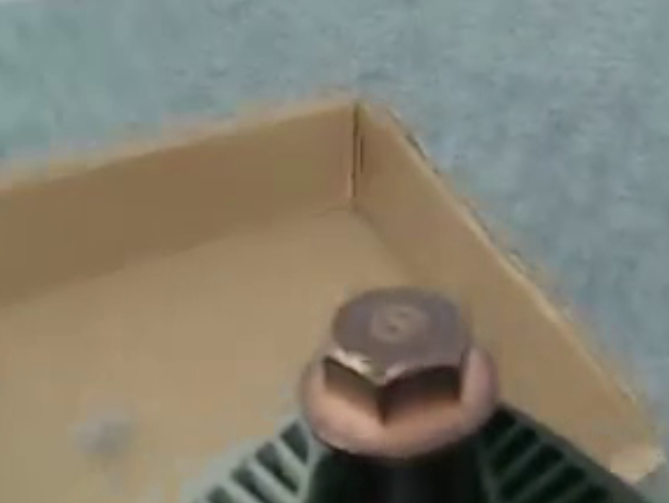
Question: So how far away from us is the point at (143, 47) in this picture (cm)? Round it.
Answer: 50 centimetres or so.

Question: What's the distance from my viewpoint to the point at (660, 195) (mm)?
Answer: Roughly 418 millimetres from the viewpoint.

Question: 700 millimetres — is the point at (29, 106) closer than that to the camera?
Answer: yes

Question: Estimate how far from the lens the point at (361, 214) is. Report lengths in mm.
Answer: 405 millimetres.

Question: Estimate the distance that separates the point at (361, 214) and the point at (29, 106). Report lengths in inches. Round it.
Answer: Somewhere around 6 inches.

